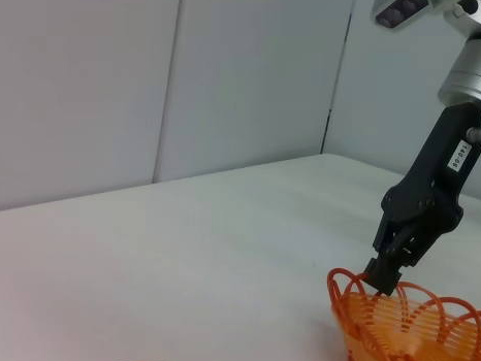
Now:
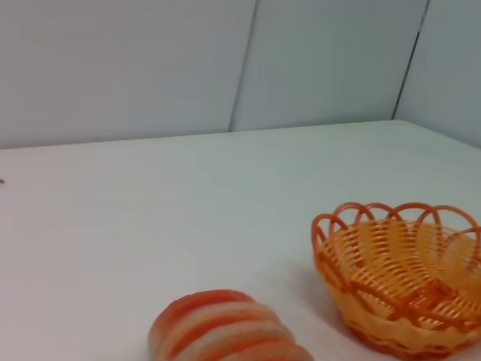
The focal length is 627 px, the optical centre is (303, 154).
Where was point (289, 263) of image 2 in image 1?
[213, 319]
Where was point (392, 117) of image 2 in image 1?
[321, 151]
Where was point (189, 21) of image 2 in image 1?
[101, 77]
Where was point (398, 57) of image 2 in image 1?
[321, 93]
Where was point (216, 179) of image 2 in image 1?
[138, 236]
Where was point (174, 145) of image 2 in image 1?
[95, 204]
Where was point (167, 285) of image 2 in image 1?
[84, 357]
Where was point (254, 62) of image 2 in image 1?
[174, 112]
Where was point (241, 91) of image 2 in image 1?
[162, 141]
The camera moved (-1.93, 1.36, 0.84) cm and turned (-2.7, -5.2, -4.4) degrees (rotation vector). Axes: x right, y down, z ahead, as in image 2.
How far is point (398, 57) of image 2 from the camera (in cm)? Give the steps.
In image 1: (321, 93)
Lens distortion: small
With the camera's turn undone = (321, 93) rotated by (2.7, 5.2, 4.4) degrees = (384, 66)
Parallax in x = 384 - 398 = -14 px
Pixels from centre = 384 - 303 = 81 px
Depth = (focal length · move right - pixels from centre · move ahead) / parallax = (627 · (-1.93) - 81 · 0.84) / (-14) = (-1210.11 - 68.04) / (-14) = -1278.15 / (-14) = 91.3 cm
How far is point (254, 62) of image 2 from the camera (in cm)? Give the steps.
In image 1: (174, 112)
Lens distortion: small
With the camera's turn undone = (174, 112) rotated by (2.7, 5.2, 4.4) degrees = (237, 75)
Parallax in x = 237 - 254 = -17 px
Pixels from centre = 237 - 303 = -66 px
Depth = (focal length · move right - pixels from centre · move ahead) / parallax = (627 · (-1.93) - (-66) · 0.84) / (-17) = (-1210.11 - (-55.44)) / (-17) = -1154.67 / (-17) = 67.9 cm
